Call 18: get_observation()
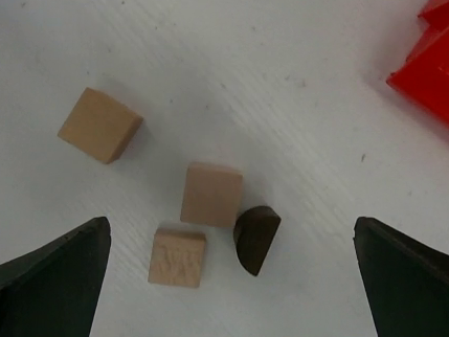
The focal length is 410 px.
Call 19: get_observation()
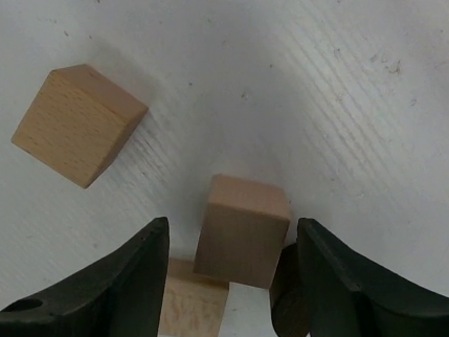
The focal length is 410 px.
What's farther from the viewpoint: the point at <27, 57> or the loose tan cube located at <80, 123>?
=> The point at <27, 57>
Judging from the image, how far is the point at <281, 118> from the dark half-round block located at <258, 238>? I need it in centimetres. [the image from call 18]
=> 7.1 centimeters
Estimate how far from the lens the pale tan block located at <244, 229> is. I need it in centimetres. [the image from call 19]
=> 13.7 centimeters
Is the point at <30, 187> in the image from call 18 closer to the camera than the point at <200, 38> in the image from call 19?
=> No
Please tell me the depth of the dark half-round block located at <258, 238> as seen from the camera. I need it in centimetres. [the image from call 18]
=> 22.3 centimeters
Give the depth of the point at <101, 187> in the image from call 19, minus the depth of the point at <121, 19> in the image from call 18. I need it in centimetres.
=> -6.1 centimeters
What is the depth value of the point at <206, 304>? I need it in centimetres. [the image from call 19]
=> 16.8 centimeters
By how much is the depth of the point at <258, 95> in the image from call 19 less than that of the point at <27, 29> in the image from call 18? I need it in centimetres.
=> 7.5 centimeters
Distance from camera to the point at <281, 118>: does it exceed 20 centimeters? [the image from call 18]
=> Yes
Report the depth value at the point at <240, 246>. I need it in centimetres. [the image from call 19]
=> 14.0 centimeters
